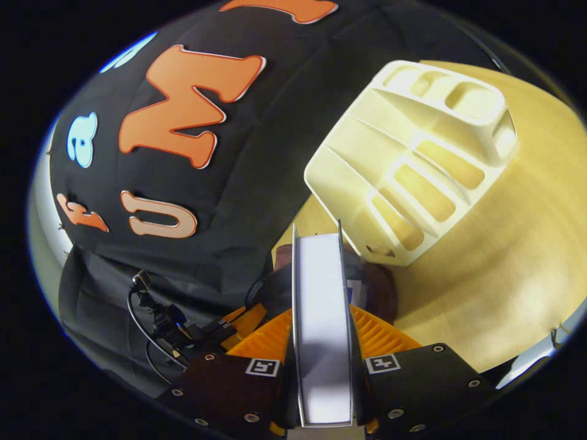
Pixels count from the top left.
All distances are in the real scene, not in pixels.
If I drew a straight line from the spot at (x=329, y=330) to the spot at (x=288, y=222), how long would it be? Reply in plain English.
As the crow flies, the spot at (x=329, y=330) to the spot at (x=288, y=222) is 0.693 m.
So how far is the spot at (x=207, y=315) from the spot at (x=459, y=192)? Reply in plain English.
A straight line from the spot at (x=207, y=315) to the spot at (x=459, y=192) would be 1.136 m long.
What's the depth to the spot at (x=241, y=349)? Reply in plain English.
The camera depth at the spot at (x=241, y=349) is 0.078 m.
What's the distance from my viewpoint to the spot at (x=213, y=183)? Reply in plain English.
Measured from the camera, the spot at (x=213, y=183) is 0.527 m away.
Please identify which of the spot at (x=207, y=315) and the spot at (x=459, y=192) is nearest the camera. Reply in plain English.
In the depth comparison of the spot at (x=207, y=315) and the spot at (x=459, y=192), the closer one is the spot at (x=459, y=192).
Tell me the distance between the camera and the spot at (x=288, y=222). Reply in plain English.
The distance from the camera to the spot at (x=288, y=222) is 0.781 m.
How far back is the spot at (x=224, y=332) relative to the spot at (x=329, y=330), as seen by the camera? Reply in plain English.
In this image, the spot at (x=224, y=332) is behind the spot at (x=329, y=330) by roughly 0.132 m.
